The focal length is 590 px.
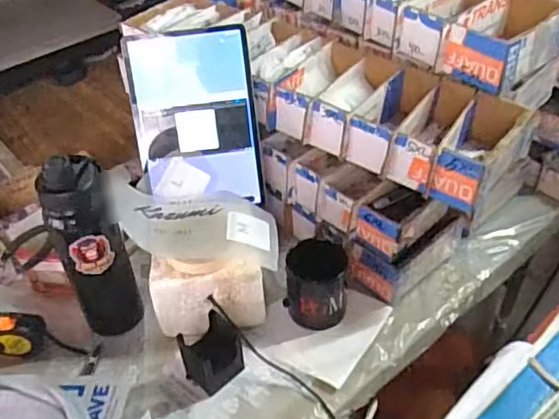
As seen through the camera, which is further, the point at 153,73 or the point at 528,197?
the point at 528,197

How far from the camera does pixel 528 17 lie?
2.754 feet

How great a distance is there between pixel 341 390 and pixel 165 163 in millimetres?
377

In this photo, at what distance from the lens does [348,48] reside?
92.5 cm

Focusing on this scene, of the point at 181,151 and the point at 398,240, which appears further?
the point at 181,151

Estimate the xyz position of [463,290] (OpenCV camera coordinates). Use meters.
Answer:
(0.260, 0.114, 0.835)

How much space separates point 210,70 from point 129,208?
21.3cm

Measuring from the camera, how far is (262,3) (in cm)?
104.0

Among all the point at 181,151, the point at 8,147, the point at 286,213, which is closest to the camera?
the point at 181,151

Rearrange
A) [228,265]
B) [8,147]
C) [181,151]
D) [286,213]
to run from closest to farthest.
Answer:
[228,265], [181,151], [286,213], [8,147]

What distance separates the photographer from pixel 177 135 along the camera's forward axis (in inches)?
31.61

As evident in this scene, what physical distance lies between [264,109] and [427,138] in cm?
23.7

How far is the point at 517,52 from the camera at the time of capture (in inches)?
29.13

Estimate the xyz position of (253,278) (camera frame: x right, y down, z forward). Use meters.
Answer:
(-0.033, 0.087, 0.736)

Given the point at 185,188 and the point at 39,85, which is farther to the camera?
the point at 39,85

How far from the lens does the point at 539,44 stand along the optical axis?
2.532 ft

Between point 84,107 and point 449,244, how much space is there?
86.0 cm

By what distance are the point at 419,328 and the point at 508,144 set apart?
26.6 centimetres

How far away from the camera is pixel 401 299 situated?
2.663 ft

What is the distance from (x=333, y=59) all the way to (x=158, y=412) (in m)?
0.563

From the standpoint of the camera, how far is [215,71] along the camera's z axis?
0.789 metres

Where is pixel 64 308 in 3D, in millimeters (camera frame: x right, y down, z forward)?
(-306, 140, 839)

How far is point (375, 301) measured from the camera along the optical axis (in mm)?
820
